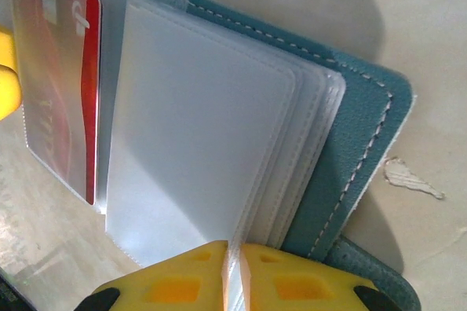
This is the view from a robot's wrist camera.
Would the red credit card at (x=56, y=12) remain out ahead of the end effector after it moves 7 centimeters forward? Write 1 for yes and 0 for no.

0

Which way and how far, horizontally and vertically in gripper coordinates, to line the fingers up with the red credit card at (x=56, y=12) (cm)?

Left: 6.3 centimeters, up: 6.6 centimeters.

